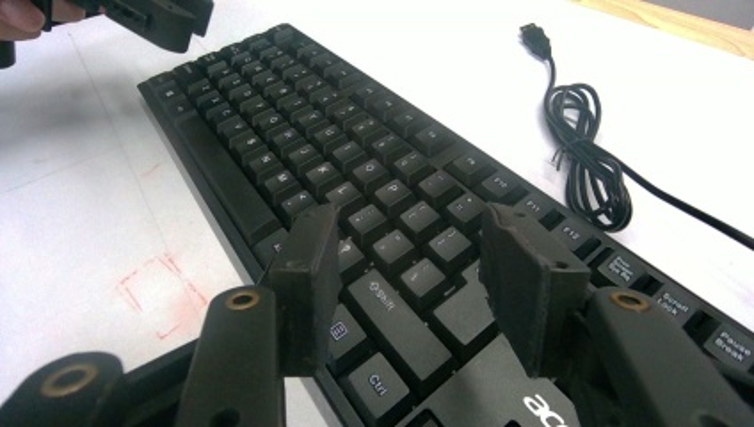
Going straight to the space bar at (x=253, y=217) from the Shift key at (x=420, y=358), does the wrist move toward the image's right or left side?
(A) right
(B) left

B

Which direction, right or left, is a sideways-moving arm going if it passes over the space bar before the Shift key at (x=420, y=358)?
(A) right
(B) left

A

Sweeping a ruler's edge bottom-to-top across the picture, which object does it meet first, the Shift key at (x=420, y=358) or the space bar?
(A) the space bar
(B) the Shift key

B

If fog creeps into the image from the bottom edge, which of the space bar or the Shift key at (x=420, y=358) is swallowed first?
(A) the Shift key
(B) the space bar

A

